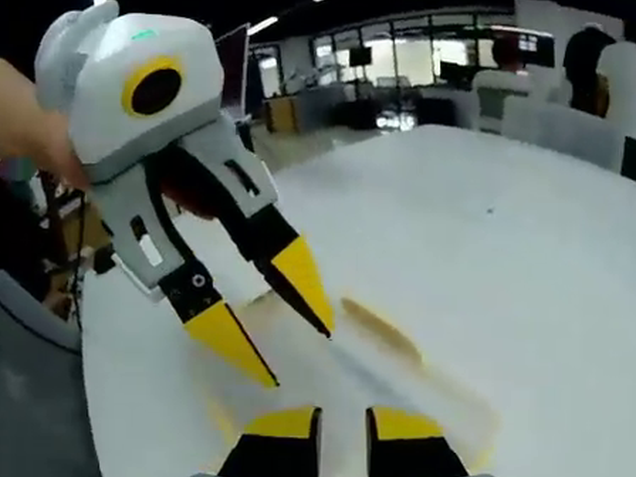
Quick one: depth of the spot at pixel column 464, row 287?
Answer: 28 centimeters
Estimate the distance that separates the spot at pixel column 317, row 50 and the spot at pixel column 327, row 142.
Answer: 240 centimeters
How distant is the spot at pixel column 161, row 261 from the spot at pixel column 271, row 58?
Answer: 609 centimeters
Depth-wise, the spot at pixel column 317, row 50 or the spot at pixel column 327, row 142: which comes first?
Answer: the spot at pixel column 327, row 142
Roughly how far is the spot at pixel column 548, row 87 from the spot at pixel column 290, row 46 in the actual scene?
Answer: 458 centimeters
